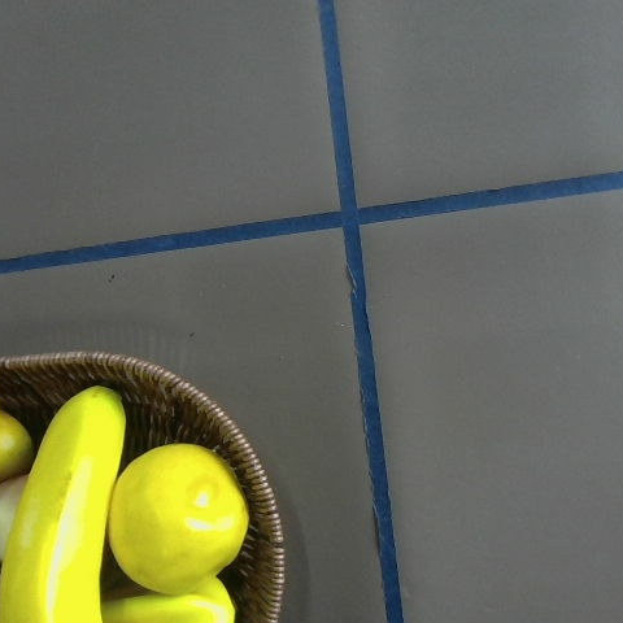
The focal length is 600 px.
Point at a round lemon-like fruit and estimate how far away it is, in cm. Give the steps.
Location: (177, 517)
Edges: (138, 459), (212, 576)
Size in the image = sqrt((212 - 138)**2 + (576 - 459)**2) = 138 px
Actual size ~ 7.3 cm
Distance = focal length * actual size / size in the image = 600 * 7.3 / 138 = 31.7 cm
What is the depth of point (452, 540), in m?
0.361
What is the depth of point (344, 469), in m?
0.369
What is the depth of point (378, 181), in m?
0.367
